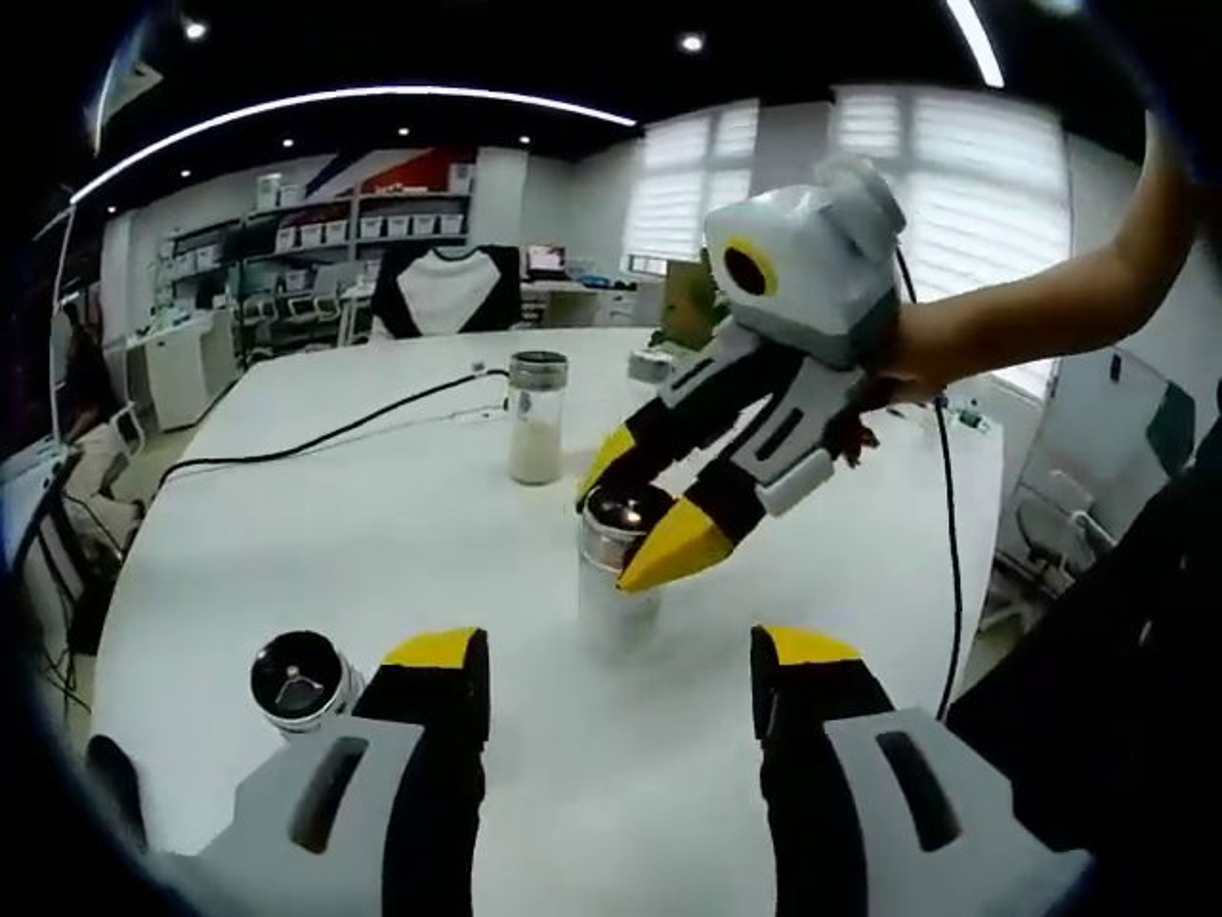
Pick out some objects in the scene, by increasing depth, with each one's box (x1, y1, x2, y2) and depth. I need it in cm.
1. white window blind: [622, 99, 758, 273]; 294.5 cm
2. laptop: [525, 245, 569, 281]; 306.0 cm
3. white storage bin: [325, 220, 348, 245]; 315.2 cm
4. white storage bin: [359, 216, 384, 239]; 336.9 cm
5. white storage bin: [386, 216, 411, 237]; 355.4 cm
6. white storage bin: [412, 214, 437, 235]; 372.9 cm
7. white storage bin: [439, 214, 464, 235]; 387.9 cm

